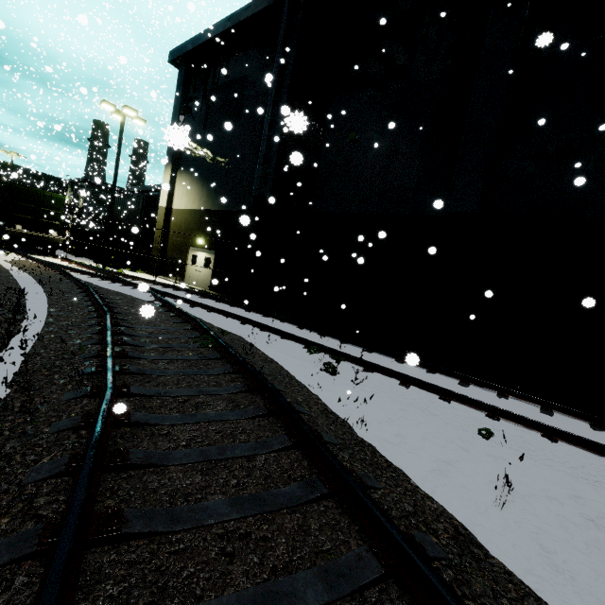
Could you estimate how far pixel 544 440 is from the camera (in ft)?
16.8

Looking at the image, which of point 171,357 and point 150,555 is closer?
point 150,555

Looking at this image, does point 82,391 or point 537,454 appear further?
point 537,454

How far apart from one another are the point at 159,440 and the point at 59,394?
162cm

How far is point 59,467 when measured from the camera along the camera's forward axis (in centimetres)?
248

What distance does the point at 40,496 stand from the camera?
7.34ft

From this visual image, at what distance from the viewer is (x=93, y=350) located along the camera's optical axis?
527cm

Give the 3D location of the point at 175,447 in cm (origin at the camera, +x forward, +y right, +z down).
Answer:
(312, -131, 150)

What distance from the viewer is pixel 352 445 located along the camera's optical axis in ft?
12.7

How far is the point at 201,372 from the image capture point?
5203 mm

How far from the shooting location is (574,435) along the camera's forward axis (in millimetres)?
5090

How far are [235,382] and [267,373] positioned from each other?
83 centimetres

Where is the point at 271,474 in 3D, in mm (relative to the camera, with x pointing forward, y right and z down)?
(2998, -304, 1700)

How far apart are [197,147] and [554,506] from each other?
76.9 ft

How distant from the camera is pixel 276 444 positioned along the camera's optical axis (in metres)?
3.42

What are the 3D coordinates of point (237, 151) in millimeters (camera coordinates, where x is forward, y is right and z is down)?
(17734, -3796, -8839)

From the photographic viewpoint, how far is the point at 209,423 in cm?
371

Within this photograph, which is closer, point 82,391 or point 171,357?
point 82,391

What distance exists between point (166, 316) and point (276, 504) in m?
7.64

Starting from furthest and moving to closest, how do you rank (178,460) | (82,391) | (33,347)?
1. (33,347)
2. (82,391)
3. (178,460)

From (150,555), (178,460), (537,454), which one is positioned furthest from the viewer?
(537,454)

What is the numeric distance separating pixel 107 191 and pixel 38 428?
289 ft

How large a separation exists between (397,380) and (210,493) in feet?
17.2
